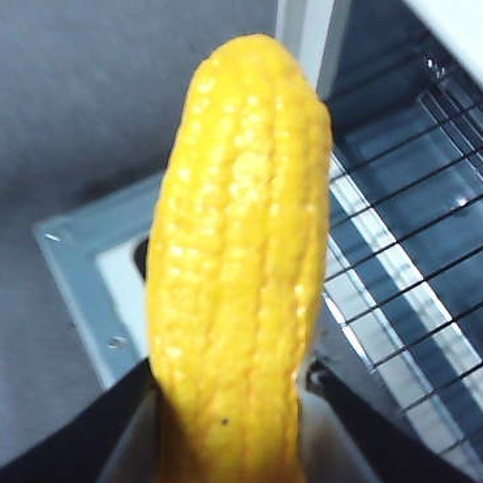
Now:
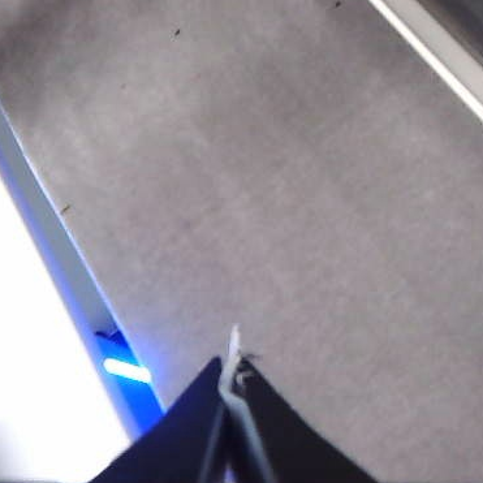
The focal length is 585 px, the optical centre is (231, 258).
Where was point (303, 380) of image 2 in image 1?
out of view
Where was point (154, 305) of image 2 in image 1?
out of view
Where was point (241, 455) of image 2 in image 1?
on the gripper
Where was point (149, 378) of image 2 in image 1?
out of view
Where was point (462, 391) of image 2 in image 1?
out of view
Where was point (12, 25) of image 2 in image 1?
out of view
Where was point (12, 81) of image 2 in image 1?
out of view
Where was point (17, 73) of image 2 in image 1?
out of view
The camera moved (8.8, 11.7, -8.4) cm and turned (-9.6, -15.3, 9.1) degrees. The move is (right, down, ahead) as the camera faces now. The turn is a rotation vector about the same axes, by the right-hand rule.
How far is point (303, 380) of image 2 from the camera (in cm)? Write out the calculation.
In image 1: out of view, so can't triangulate
Estimated depth ≈ 36.8 cm
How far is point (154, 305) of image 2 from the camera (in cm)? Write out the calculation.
In image 1: out of view, so can't triangulate
Estimated depth ≈ 40.7 cm
